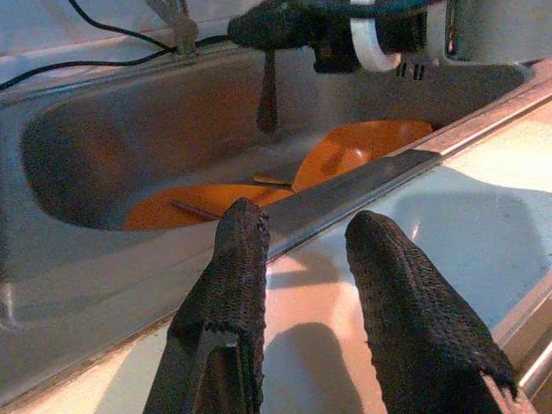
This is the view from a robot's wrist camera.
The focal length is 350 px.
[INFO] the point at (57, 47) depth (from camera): 45 centimeters.
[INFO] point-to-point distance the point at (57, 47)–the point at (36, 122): 17 centimeters.
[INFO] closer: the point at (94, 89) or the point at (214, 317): The point at (214, 317).
